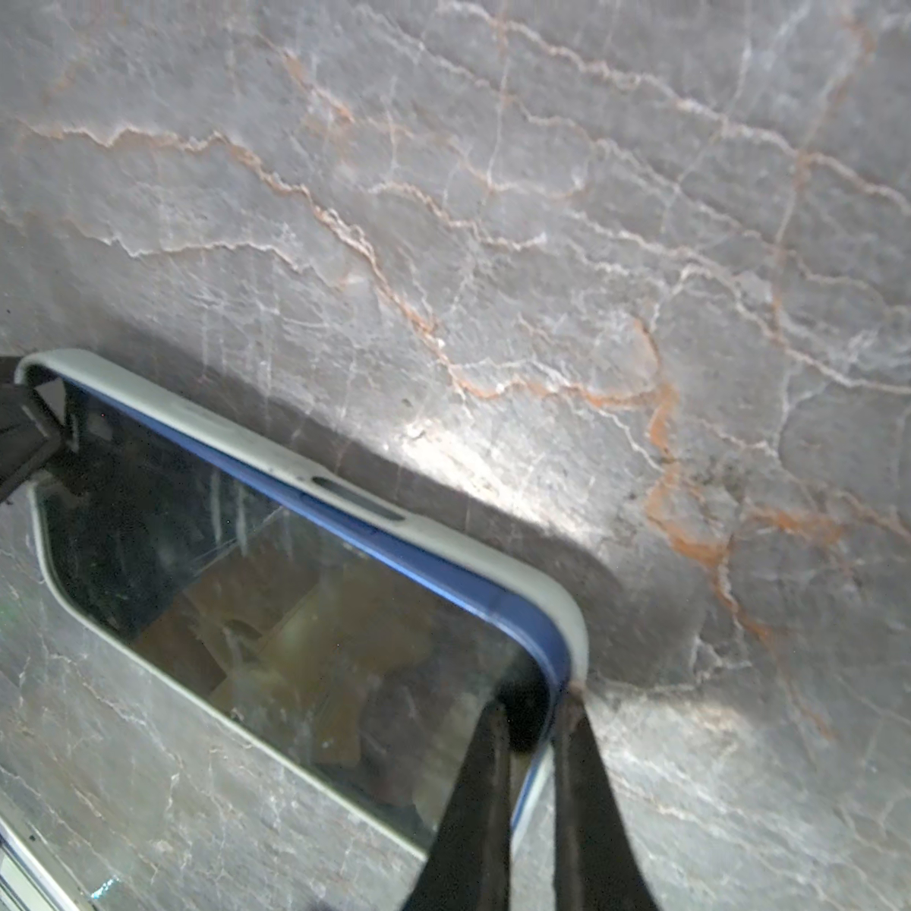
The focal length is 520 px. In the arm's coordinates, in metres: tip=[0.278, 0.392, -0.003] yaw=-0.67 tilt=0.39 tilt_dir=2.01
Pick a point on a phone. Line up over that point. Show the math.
Phone: at (333, 621)
Going straight down, the gripper lands at: (530, 721)
Gap right in the picture ~ -0.045 m
Gap up in the picture ~ 0.009 m
Picture right, in the arm's axes = (cos(yaw), sin(yaw)) = (cos(-0.67), sin(-0.67)) = (0.784, -0.621)
Picture up, in the arm's axes = (-sin(yaw), cos(yaw)) = (0.621, 0.784)
Move = gap right * picture right + gap up * picture up = -0.045 * (0.784, -0.621) + 0.009 * (0.621, 0.784) = (-0.030, 0.035) m
Goal = tip + move = (0.278, 0.392) + (-0.030, 0.035) = (0.248, 0.427) m
Distance to move = sqrt((-0.030)**2 + 0.035**2) = 0.046 m
Lined up already (within 0.02 m)? 0.046 >= 0.02, so no
